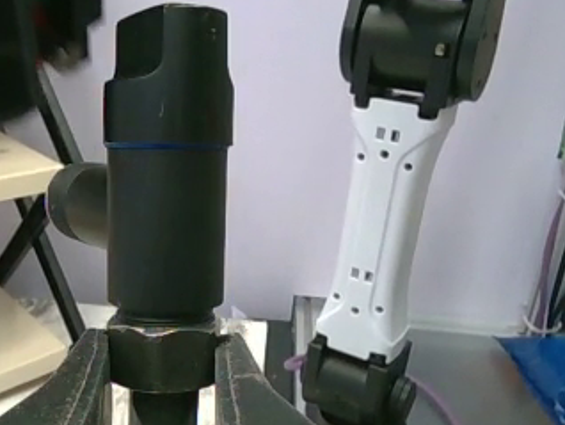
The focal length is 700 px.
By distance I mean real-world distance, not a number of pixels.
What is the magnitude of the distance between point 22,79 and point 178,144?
0.084m

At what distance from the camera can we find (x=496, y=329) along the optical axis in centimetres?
89.1

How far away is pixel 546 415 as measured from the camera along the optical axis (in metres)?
0.737

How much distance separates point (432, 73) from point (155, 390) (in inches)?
14.84

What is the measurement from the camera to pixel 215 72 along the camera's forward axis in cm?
12.9

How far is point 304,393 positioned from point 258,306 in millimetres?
353

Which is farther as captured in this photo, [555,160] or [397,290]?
[555,160]

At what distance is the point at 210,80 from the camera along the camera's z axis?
0.128 metres

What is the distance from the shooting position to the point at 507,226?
861 mm

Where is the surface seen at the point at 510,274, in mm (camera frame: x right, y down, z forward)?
(275, 77, 882)

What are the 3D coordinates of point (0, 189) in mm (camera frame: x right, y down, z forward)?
(-249, -21, 594)

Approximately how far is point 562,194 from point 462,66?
421mm

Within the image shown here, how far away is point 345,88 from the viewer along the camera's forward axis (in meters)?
0.811

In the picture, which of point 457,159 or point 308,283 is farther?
point 308,283

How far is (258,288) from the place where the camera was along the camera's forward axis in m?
0.909

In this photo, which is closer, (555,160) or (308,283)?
(555,160)

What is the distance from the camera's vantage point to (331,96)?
814mm

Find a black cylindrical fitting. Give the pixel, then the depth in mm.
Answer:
[166, 148], 125 mm
